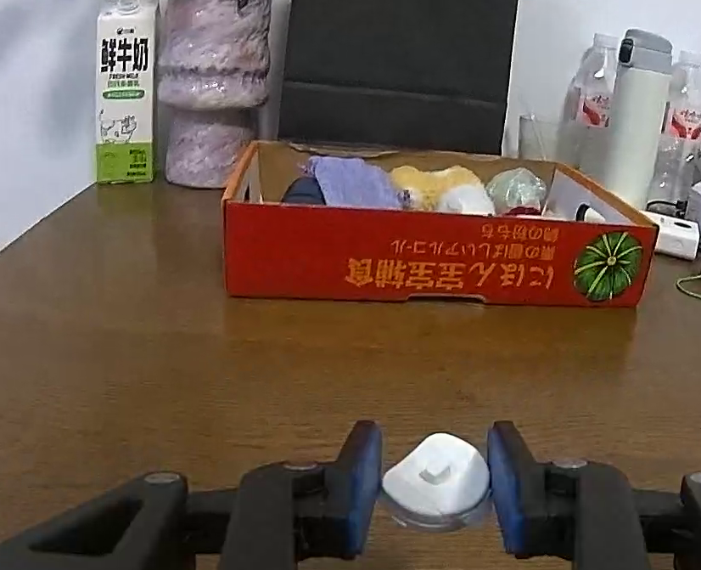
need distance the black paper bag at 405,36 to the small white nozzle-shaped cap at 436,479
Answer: 62.4 cm
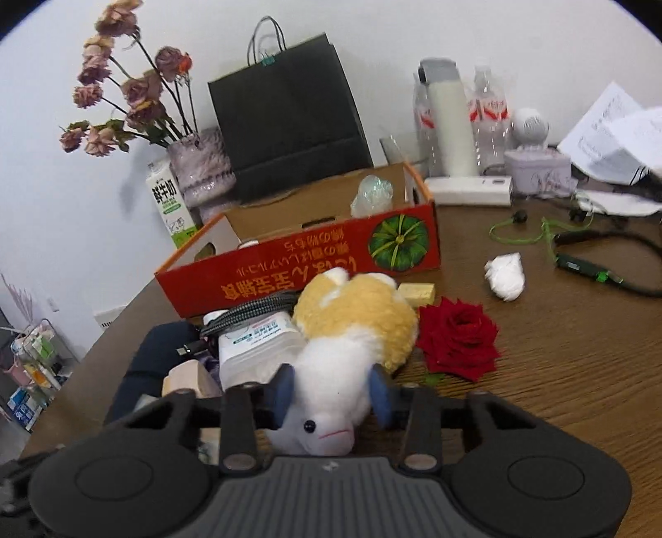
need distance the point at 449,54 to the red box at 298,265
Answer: 54.1 cm
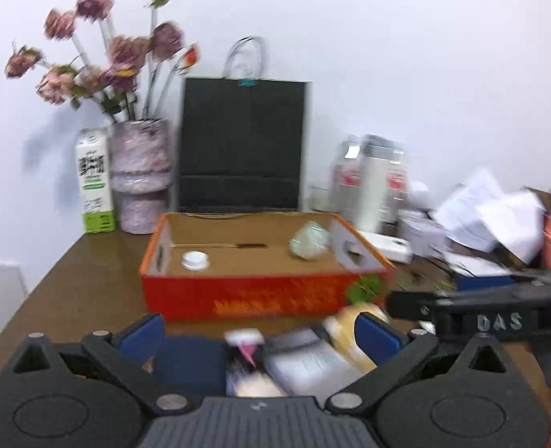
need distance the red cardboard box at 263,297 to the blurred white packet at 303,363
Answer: 11.8 cm
